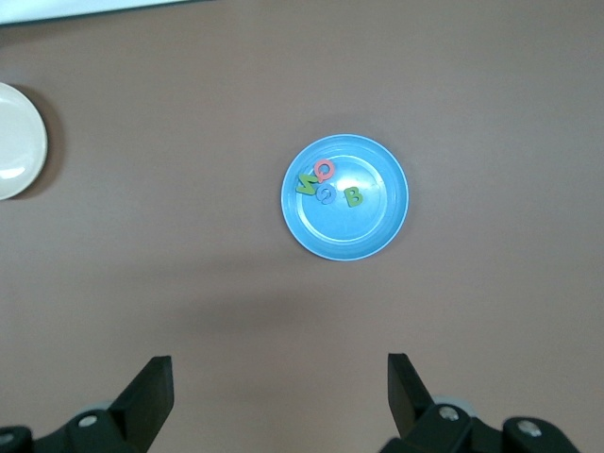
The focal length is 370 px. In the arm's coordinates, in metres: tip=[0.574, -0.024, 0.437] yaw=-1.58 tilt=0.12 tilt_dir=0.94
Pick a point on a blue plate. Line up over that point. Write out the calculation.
Blue plate: pixel (344, 217)
Going straight down, the gripper lands at: (320, 253)
Gap right in the picture ≈ 0.038 m
Gap up in the picture ≈ 0.056 m
Picture right, in the arm's axes = (cos(yaw), sin(yaw)) = (cos(-1.58), sin(-1.58)) = (-0.009, -1.000)
Picture up, in the arm's axes = (-sin(yaw), cos(yaw)) = (1.000, -0.009)
Move = gap right × picture right + gap up × picture up = 0.038 × (-0.009, -1.000) + 0.056 × (1.000, -0.009) = (0.056, -0.039) m
Target = tip + move = (0.574, -0.024) + (0.056, -0.039) = (0.630, -0.063) m
Distance to move = √(0.056² + (-0.039)²) = 0.068 m
Lined up before the move (within 0.02 m)? 0.068 ≥ 0.02, so no
